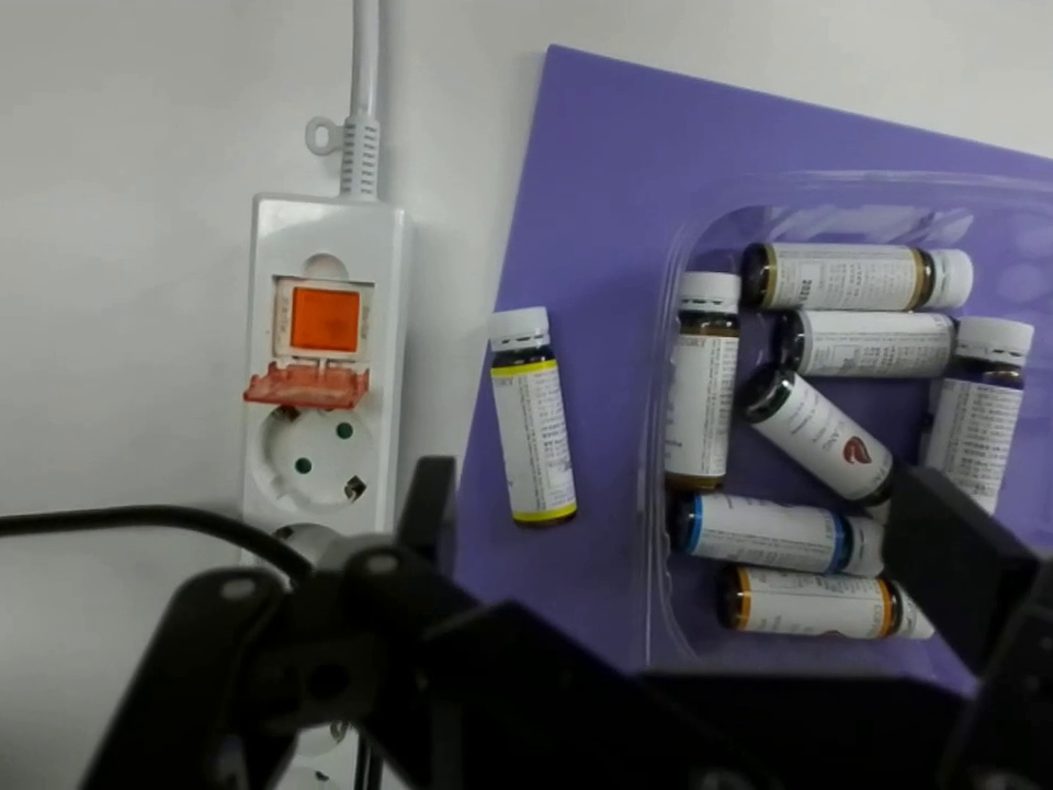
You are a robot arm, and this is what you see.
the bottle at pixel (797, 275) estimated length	83 millimeters.
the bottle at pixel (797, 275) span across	23 millimeters.
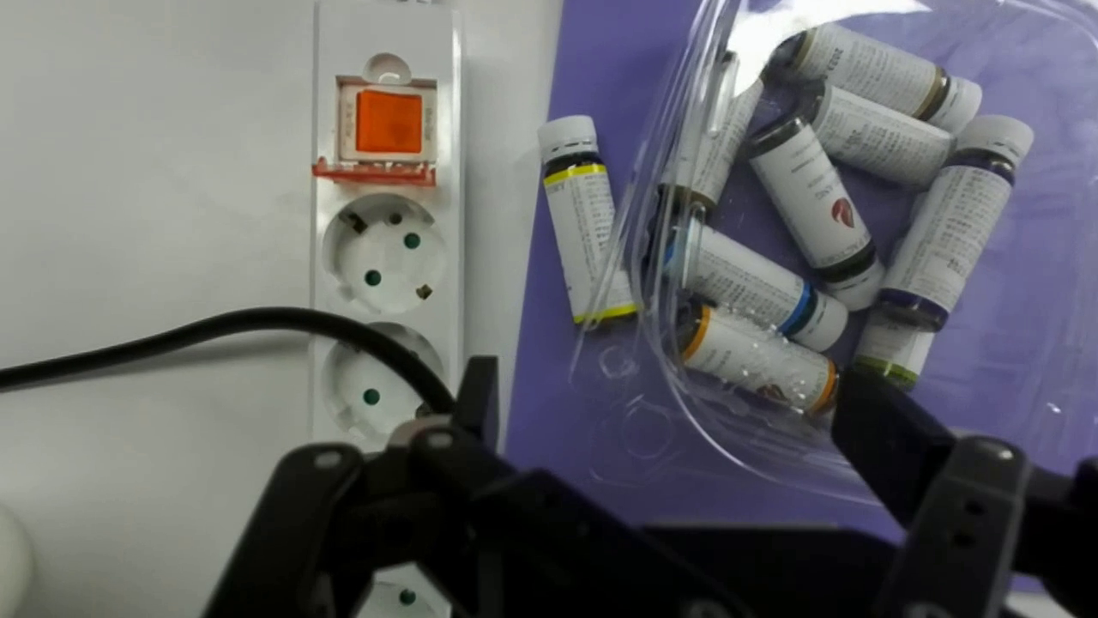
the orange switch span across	21 millimeters.
